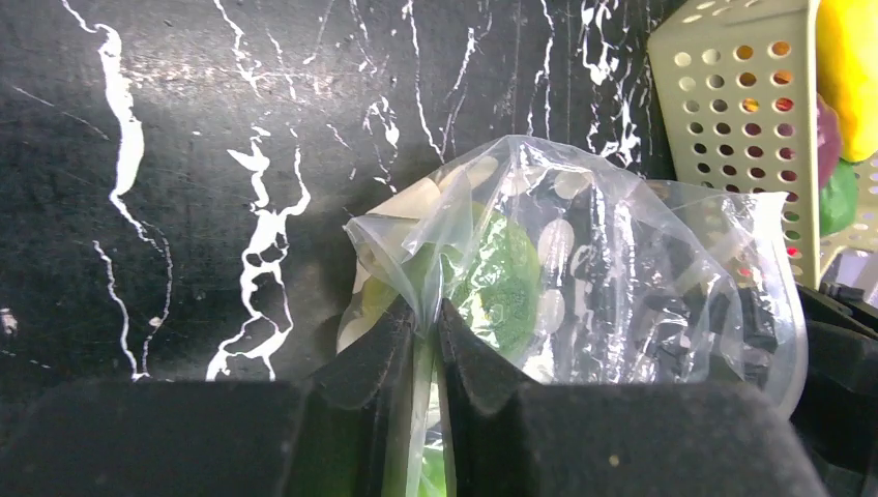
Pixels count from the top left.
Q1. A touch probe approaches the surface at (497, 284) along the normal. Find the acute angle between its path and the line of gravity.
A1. 21 degrees

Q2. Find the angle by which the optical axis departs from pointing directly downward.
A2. 37 degrees

